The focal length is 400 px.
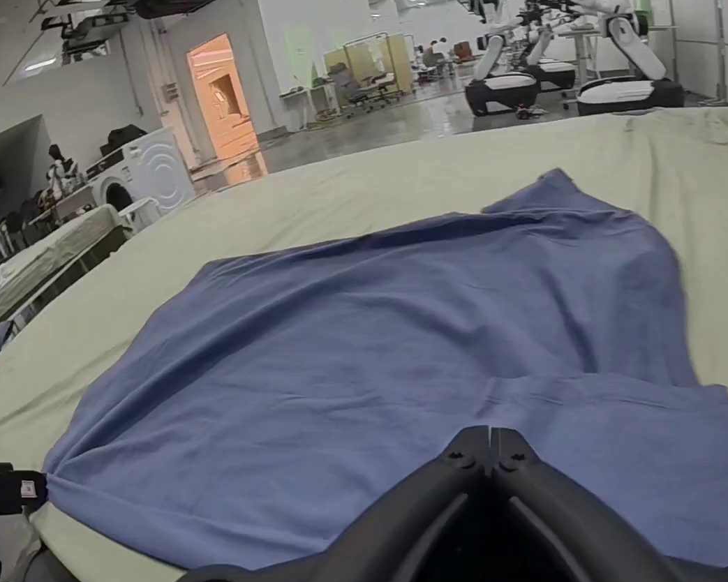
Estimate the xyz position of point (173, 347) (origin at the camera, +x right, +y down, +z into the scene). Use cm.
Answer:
(-23.7, 6.9, 46.3)

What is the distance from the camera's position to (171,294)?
0.652 m

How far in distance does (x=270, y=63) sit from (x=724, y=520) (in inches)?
313.86

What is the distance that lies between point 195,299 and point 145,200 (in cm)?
229.4

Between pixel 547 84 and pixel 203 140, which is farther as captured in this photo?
pixel 203 140

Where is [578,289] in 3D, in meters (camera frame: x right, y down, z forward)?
(0.181, 0.000, 0.304)

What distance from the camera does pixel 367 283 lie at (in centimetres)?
45.3

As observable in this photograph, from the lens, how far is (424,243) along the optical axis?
48.7 cm

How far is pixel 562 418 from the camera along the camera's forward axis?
0.214 meters

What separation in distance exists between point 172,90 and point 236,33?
1.741 m

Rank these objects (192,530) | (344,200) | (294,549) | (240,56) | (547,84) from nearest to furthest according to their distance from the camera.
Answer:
(294,549), (192,530), (344,200), (547,84), (240,56)

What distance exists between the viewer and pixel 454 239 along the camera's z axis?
471 mm

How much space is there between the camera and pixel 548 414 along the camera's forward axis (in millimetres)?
222

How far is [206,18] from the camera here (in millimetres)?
6356

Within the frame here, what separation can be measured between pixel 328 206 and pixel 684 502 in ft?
2.380

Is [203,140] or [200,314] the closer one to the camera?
[200,314]

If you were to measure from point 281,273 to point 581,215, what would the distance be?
1.309 feet

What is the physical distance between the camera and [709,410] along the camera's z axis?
0.166 m

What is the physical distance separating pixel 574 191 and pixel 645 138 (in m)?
0.335

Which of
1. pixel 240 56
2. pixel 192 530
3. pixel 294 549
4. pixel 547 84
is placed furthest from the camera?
pixel 240 56

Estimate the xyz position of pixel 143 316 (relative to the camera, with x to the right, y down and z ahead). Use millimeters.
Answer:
(-372, 45, 614)

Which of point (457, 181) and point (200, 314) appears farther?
point (457, 181)

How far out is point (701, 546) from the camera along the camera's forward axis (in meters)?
0.114
